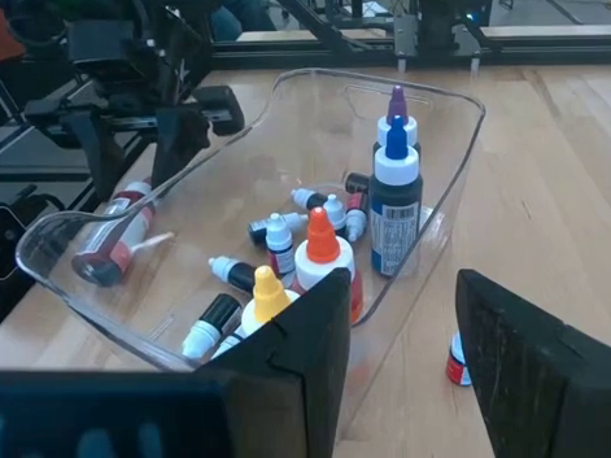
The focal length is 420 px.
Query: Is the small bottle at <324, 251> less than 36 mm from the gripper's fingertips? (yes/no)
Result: no
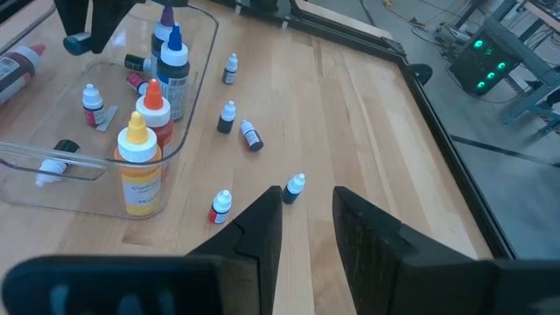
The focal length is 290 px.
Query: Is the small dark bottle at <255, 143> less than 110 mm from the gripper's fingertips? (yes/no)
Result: no
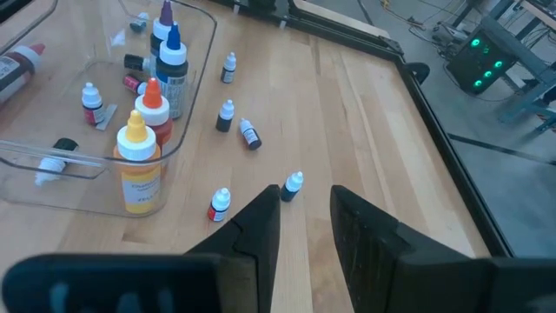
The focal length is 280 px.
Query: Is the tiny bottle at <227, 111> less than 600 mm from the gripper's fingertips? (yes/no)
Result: yes
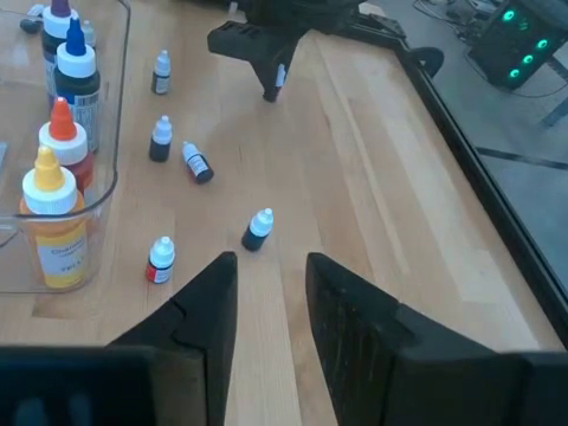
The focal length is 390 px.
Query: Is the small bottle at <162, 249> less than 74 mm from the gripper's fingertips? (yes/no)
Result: no
